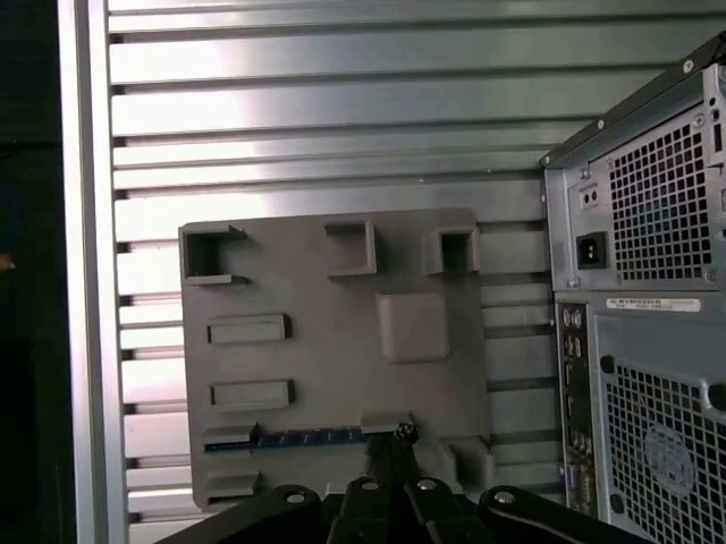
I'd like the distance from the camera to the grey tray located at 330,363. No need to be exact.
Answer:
The camera is 33 cm from the grey tray located at 330,363.
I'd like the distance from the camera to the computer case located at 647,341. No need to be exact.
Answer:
The camera is 23 cm from the computer case located at 647,341.
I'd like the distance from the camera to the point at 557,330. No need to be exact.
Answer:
The camera is 33 cm from the point at 557,330.
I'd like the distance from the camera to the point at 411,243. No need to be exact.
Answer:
The camera is 33 cm from the point at 411,243.
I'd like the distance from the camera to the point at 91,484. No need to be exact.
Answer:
The camera is 32 cm from the point at 91,484.
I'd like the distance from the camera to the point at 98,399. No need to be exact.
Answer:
The camera is 33 cm from the point at 98,399.
